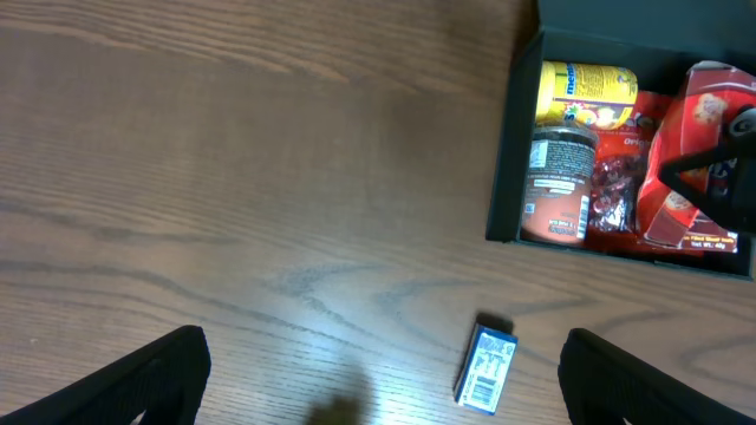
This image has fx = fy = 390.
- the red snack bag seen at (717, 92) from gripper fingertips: 356 millimeters
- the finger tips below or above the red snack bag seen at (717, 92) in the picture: below
